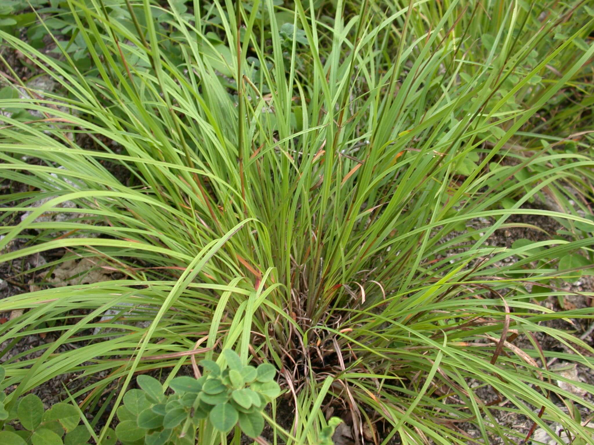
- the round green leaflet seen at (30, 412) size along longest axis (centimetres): 2.1
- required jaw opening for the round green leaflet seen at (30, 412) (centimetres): 1.5
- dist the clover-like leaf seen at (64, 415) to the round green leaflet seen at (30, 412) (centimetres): 1.9
